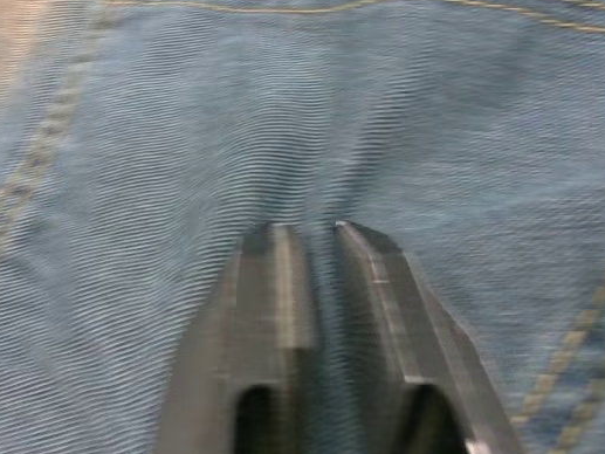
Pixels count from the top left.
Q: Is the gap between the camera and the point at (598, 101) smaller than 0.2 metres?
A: Yes
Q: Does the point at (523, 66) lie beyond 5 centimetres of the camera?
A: Yes
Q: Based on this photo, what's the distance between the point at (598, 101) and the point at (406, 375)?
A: Close to 8.2 centimetres.
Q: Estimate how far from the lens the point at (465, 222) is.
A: 9.6 centimetres from the camera.
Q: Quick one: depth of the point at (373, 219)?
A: Roughly 10.3 centimetres.
